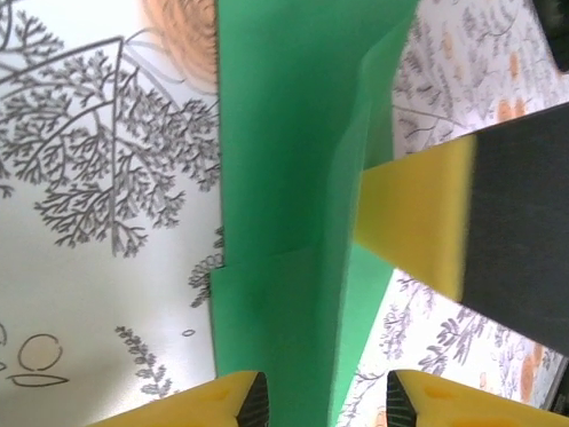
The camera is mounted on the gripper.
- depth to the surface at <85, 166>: 0.10 metres.
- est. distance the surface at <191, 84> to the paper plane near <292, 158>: 0.04 metres.
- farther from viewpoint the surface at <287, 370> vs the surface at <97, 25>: The surface at <287, 370>.
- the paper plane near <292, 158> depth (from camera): 0.14 metres.
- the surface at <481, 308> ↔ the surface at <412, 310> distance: 0.11 metres.
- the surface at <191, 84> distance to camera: 0.12 metres.
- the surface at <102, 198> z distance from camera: 0.10 metres.
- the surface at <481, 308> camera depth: 0.09 metres.
